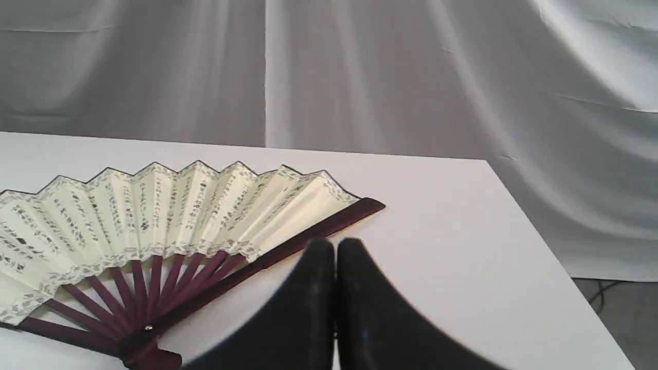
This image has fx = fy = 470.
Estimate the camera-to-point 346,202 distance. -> ~1.8 feet
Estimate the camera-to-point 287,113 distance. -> ~4.6 feet
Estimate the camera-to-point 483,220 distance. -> ~1.8 feet
